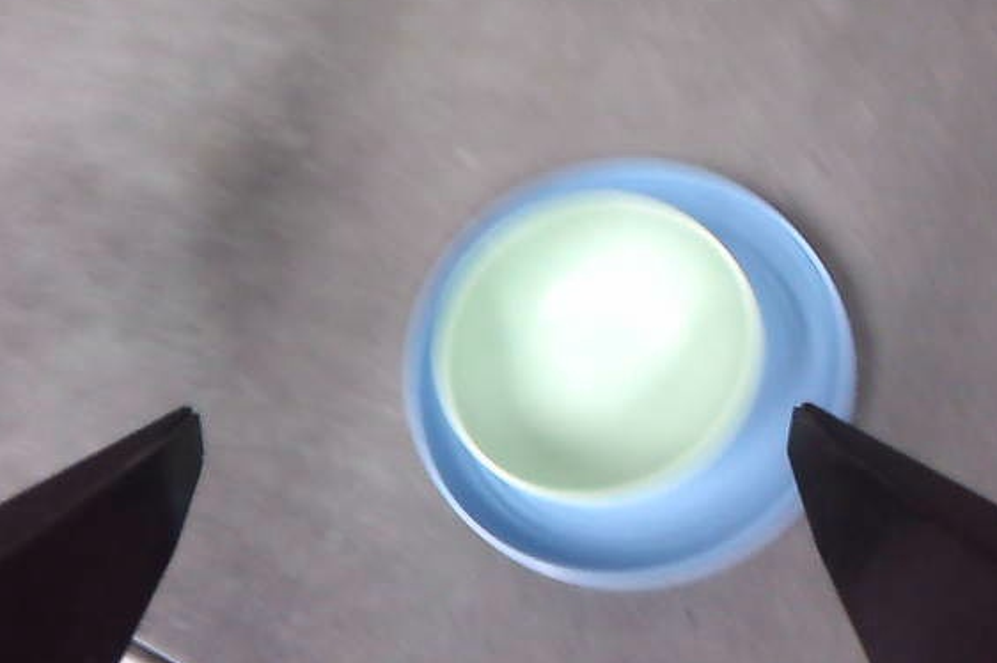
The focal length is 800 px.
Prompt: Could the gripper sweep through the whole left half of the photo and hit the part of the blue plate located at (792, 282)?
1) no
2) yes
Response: 1

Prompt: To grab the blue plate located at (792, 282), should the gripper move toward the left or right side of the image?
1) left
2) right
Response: 2

